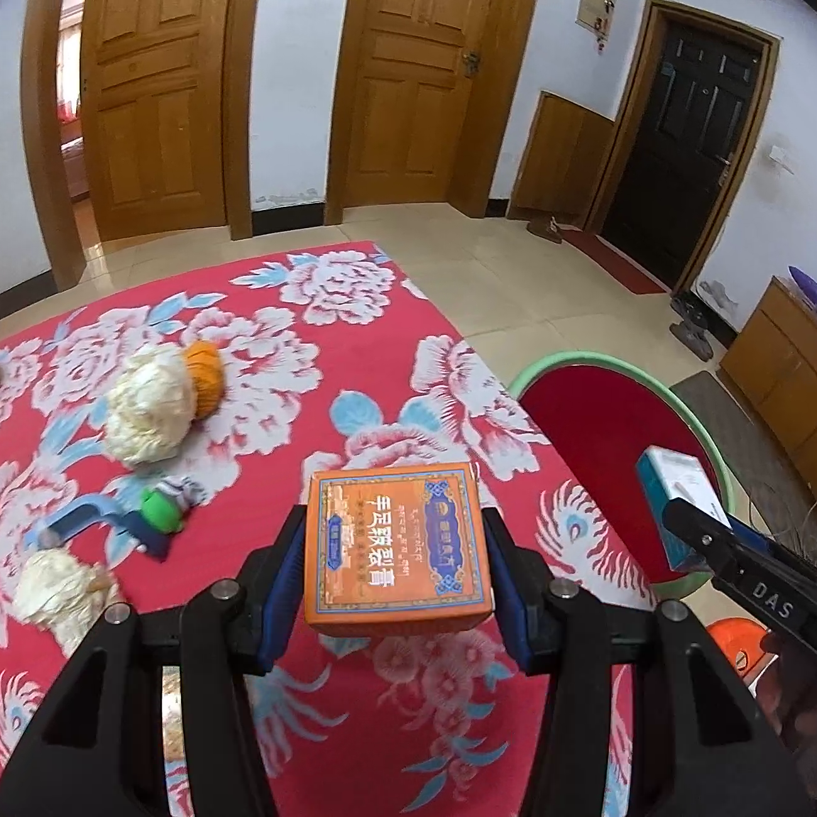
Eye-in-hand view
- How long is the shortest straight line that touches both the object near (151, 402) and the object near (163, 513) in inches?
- 0.6 inches
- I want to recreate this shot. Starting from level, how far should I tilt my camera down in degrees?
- 47 degrees
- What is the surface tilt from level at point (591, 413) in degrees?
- 88 degrees
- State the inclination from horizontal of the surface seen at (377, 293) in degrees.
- 0 degrees
